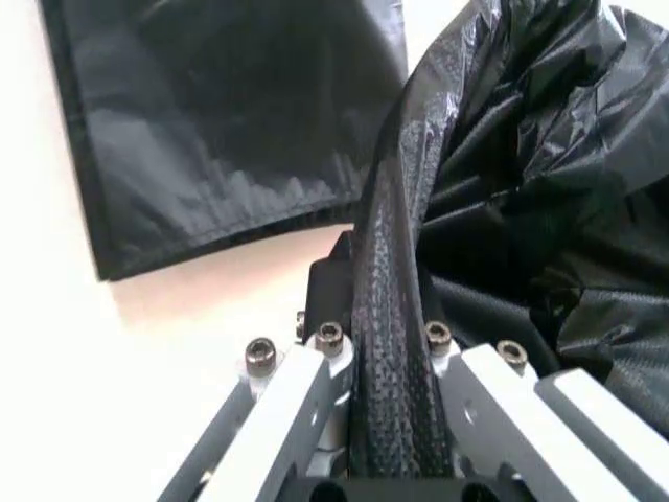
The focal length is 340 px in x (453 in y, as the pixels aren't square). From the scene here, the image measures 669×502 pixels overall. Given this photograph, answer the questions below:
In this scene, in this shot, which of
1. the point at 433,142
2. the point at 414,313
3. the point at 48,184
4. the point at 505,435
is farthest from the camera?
the point at 48,184

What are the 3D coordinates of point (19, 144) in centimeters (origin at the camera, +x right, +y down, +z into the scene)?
(-22.2, -5.7, 23.7)

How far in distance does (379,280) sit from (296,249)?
0.29 meters

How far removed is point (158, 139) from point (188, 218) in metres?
0.05

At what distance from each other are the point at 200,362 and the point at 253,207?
0.450 ft

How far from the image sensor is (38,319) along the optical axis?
0.26 metres

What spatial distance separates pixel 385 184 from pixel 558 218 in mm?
115

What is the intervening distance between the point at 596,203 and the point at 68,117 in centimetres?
31.9

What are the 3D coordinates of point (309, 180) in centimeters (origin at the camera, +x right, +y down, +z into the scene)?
(-2.1, -5.2, 32.5)

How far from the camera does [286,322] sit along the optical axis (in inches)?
15.17

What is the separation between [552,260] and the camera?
17.6 cm

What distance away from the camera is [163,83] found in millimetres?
247

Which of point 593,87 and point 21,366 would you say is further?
point 21,366

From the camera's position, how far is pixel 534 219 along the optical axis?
6.73 inches

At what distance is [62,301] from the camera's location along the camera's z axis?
26.8 centimetres

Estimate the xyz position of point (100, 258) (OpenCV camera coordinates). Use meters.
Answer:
(-0.169, 0.003, 0.244)

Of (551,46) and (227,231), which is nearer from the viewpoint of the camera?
(551,46)

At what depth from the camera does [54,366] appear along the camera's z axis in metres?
0.27

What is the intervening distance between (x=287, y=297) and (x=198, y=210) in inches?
5.51

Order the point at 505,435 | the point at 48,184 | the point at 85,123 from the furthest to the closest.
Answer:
the point at 48,184 > the point at 85,123 > the point at 505,435

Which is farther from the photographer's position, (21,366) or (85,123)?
(21,366)

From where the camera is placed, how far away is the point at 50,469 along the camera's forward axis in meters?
0.29

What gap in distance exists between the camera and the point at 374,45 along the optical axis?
0.33 metres
